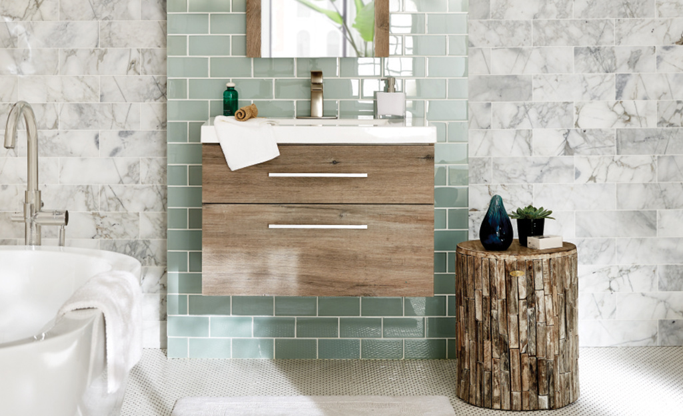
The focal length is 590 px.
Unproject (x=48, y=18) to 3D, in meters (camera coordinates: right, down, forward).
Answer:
(-1.44, -0.93, 2.90)

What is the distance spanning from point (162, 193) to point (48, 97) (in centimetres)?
73

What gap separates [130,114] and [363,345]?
1.63m

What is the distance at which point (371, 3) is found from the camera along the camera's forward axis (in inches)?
108

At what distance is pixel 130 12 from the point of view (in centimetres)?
290

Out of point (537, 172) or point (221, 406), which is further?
point (537, 172)

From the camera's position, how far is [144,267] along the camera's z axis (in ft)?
9.91

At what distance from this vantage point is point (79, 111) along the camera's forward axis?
294 cm

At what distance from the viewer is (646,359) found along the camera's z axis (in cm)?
286

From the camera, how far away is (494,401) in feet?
7.55

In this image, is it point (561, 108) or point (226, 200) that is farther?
point (561, 108)

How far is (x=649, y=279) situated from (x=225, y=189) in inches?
86.3

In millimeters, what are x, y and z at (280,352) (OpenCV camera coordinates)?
(-300, 708, 2893)

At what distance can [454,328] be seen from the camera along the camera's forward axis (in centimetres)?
291

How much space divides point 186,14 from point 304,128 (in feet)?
3.08

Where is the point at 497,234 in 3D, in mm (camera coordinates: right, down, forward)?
(613, 105, 2324)

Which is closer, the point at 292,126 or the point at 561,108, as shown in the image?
the point at 292,126

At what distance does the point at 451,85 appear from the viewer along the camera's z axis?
2781 mm

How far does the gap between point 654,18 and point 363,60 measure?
4.85 ft

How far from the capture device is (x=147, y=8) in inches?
114

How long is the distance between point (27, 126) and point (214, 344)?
53.4 inches
